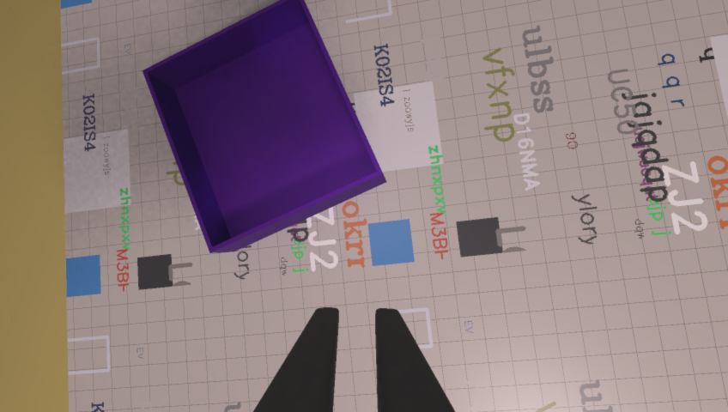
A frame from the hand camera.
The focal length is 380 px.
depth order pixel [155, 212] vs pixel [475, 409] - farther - Pixel [155, 212]
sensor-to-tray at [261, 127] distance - 308 mm
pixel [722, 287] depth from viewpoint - 256 mm
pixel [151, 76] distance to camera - 292 mm
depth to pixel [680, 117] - 270 mm
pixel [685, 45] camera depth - 274 mm
